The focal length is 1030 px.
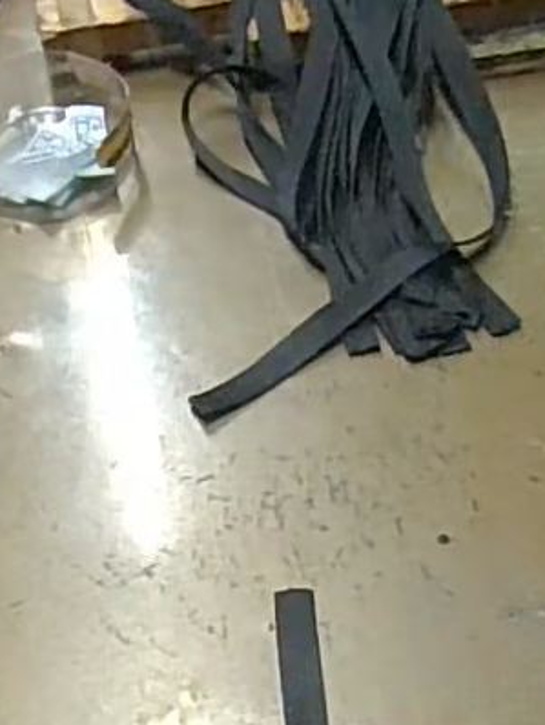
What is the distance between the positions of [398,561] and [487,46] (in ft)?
1.13

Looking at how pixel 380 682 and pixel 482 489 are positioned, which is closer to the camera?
pixel 380 682

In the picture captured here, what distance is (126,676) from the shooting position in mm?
414

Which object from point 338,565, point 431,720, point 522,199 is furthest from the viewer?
point 522,199

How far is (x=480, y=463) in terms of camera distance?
0.47 metres

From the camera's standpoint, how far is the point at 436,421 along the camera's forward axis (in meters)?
0.49

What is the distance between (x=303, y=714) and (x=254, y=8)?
41.2cm

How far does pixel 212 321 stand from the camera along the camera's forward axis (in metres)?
0.52

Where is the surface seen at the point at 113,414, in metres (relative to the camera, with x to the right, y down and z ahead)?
(-0.076, 0.025, 0.491)

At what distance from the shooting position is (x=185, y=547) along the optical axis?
448mm

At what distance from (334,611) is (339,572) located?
1.8 centimetres

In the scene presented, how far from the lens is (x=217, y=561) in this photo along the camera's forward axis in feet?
1.46

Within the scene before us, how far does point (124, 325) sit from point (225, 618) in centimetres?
16.8

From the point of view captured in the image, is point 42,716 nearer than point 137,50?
Yes

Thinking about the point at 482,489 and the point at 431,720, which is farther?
the point at 482,489

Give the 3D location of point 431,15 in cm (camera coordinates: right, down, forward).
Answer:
(9.2, -20.0, 61.4)

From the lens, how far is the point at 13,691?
41.0 cm

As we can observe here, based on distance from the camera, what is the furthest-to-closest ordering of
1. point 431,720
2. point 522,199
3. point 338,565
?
point 522,199
point 338,565
point 431,720

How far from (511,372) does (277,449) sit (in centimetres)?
12.3

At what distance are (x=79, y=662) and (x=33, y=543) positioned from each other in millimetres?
61

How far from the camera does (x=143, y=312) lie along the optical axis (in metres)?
0.53

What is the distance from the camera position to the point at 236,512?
45.8 cm

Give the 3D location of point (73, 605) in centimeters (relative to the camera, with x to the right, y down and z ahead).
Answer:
(-8.5, 10.4, 43.4)
